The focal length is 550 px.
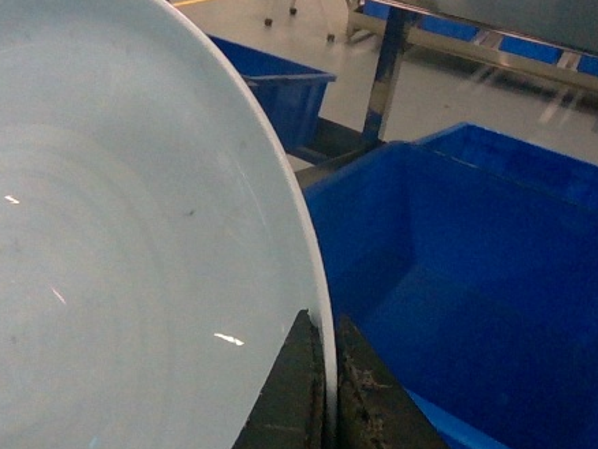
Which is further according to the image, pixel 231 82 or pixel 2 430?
pixel 2 430

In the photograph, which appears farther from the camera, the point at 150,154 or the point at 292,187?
the point at 150,154

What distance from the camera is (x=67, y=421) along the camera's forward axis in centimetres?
12.3

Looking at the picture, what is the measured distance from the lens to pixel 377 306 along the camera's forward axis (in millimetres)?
683

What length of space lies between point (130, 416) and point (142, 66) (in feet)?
0.252

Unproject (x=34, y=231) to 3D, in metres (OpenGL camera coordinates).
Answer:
(-0.065, -0.002, -0.132)

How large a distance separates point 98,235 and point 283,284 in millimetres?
54

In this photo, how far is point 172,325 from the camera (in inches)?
4.65

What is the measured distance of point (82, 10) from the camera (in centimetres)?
12.0

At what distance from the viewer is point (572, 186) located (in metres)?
1.095

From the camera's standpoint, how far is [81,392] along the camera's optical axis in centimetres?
12.3

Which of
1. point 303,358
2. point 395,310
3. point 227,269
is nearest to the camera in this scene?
point 303,358

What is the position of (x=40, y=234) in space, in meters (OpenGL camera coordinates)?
(-0.064, -0.002, -0.132)

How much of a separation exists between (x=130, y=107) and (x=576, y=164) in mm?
1134

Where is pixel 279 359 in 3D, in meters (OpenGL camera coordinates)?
(-0.003, -0.020, -0.083)

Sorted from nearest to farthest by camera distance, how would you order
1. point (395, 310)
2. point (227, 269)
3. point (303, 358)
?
1. point (303, 358)
2. point (227, 269)
3. point (395, 310)

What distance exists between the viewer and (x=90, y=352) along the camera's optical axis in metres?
0.124

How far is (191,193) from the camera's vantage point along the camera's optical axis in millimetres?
116

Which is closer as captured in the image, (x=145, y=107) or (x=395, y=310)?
(x=145, y=107)

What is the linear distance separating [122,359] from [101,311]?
12mm

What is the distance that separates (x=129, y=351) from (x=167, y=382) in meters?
0.012

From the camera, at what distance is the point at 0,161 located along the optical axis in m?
0.137

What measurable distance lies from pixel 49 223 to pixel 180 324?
1.73 inches
